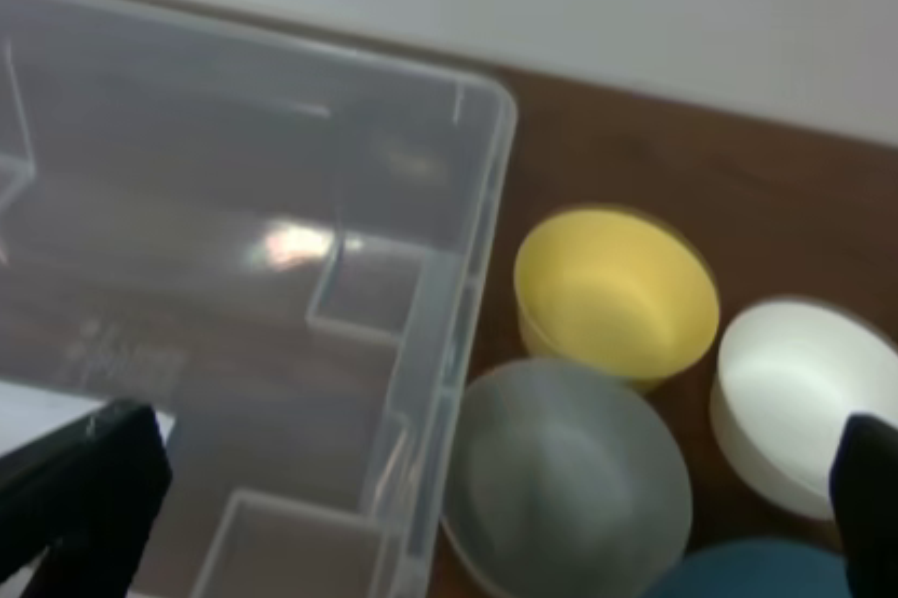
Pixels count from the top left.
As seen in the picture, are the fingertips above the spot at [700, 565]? Yes.
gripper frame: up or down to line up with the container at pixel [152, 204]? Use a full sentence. To aim directly at the container at pixel [152, 204], the end effector must shift, in its own frame, down.
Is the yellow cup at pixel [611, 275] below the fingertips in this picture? No.
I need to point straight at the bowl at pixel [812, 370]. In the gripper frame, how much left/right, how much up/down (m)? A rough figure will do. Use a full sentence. The in-plane displacement from the gripper axis to the bowl at pixel [812, 370] amounts to 0.19 m to the right and 0.19 m down.
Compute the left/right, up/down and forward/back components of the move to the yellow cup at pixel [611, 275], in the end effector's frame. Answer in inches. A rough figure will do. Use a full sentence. In the tool frame, the offset from the fingertips to the yellow cup at pixel [611, 275] is 3 in to the right, 6 in down and 13 in forward.
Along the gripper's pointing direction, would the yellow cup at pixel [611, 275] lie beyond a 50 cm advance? no
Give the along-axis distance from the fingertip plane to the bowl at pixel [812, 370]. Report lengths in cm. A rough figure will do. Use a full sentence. The along-axis distance from the fingertips to the bowl at pixel [812, 370] works out to 27 cm.
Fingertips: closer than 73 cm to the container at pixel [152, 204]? yes
